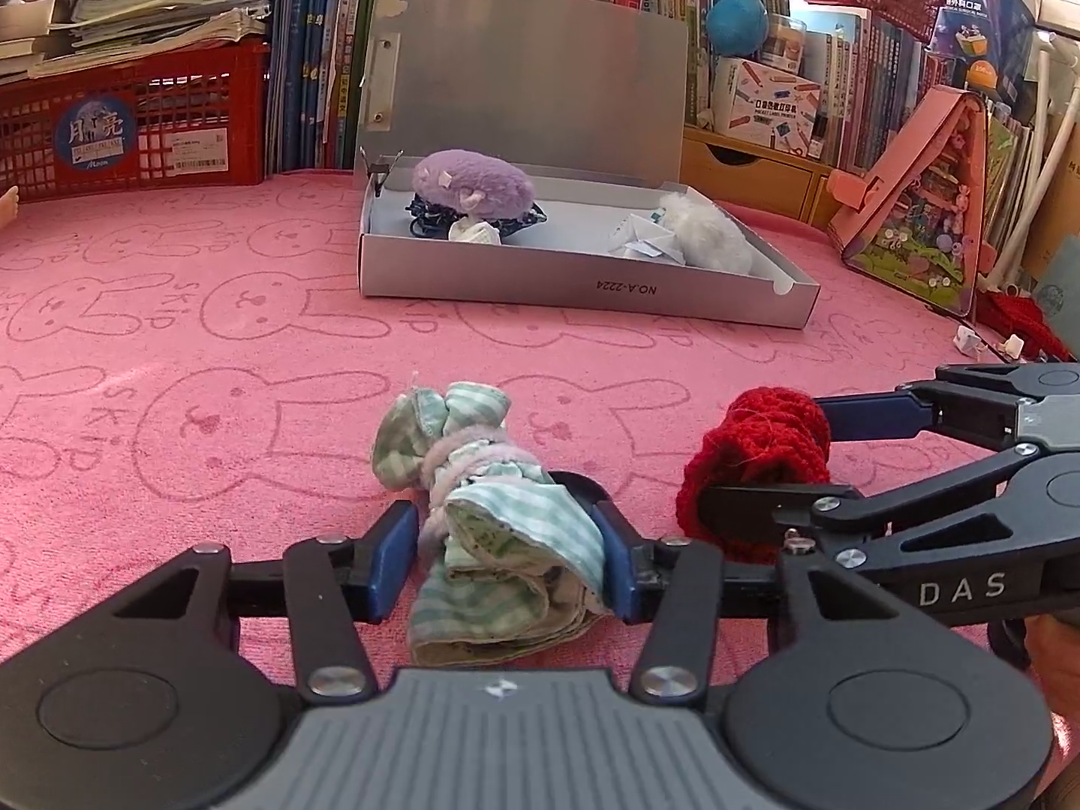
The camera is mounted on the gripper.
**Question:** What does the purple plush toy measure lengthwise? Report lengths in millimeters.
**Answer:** 76

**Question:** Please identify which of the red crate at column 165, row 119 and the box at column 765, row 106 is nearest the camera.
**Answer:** red crate

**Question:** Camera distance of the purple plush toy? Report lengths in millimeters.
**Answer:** 313

